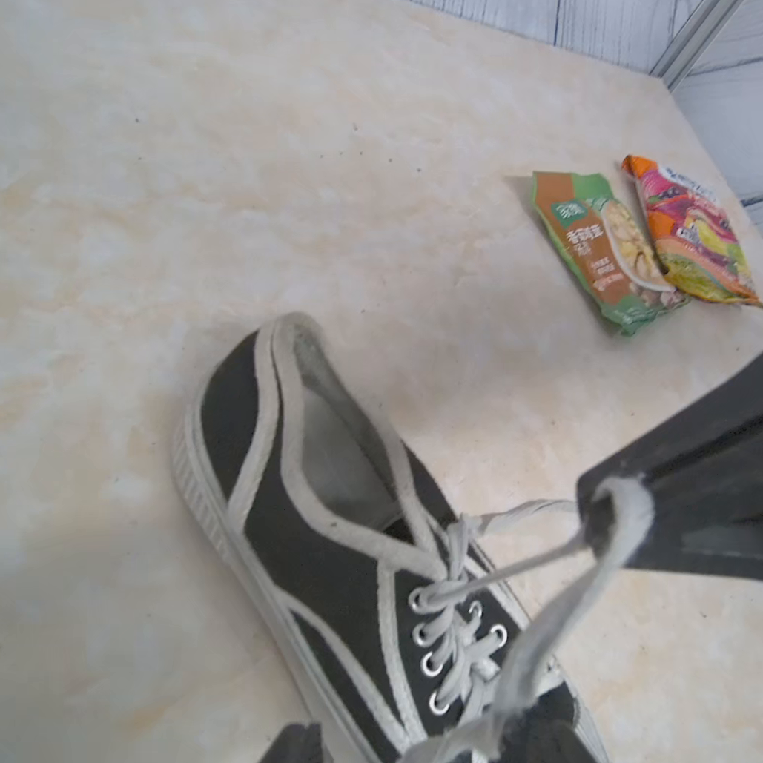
Query: Would it be correct to say the shoe sits farther from the lens than the green packet at (x=595, y=231)?
Result: no
Query: Which direction, left or right, in the image should the green packet at (x=595, y=231) be carried to place it onto the shoe?
Result: left
Query: Would moving the gripper leftward in the image take it from the shoe toward the green packet at (x=595, y=231)?
Result: no
Query: Is it false that the green packet at (x=595, y=231) is closer to the camera than the shoe?
Result: yes
